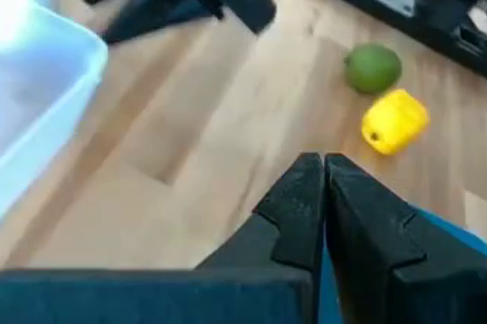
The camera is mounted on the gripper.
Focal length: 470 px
[request] How wide must the gripper open to fit around the green lime located at (372, 62)?
[reply] 2.0 inches.
[request] The green lime located at (372, 62) is how far from the camera?
[reply] 16.8 inches.
